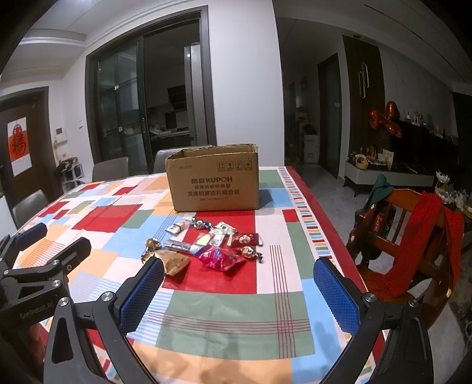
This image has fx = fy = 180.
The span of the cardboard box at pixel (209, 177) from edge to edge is 23.0 cm.
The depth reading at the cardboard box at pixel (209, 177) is 44.2 cm.
